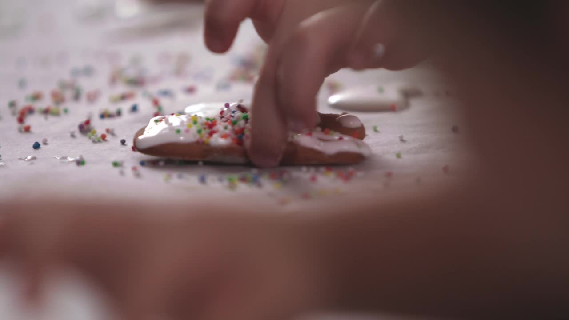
(1) The white icing blob on paper seen at [373, 98] — real length?
Solution: 3.7 centimeters
(2) Before I go further, how long is the gingerbread cookie seen at [233, 132]?
Solution: 7.6 centimeters
